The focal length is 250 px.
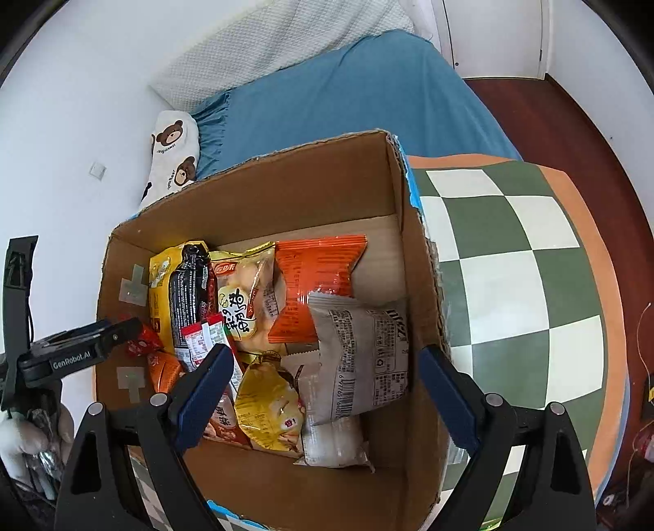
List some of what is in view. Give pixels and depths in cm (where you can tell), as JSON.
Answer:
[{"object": "cardboard box", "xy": [411, 261]}, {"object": "small yellow bag", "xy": [269, 405], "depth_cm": 17.0}, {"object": "checkered table", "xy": [511, 252], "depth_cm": 18.7}, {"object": "grey-white packet", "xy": [364, 360], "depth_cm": 16.1}]

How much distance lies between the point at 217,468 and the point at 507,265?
1.069ft

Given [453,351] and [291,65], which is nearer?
[453,351]

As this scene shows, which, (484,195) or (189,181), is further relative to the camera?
(189,181)

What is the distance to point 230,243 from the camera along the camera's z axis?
278 millimetres

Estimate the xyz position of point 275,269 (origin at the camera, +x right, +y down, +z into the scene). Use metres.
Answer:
(-0.046, -0.007, 0.234)

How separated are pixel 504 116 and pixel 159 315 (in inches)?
67.27

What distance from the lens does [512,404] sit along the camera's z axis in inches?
6.09

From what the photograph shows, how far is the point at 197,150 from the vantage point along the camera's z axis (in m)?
1.020

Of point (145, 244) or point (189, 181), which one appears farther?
point (189, 181)

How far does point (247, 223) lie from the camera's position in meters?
0.239

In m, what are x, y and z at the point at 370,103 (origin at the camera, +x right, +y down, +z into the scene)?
(0.156, -0.593, 0.712)

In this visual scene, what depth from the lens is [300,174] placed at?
17.5 cm

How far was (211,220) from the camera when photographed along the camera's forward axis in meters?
0.230

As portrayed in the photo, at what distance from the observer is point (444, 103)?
58.8 centimetres

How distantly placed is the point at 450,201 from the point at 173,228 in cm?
29.8

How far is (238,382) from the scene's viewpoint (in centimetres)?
21.2

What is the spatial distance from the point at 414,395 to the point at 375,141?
18.0 cm
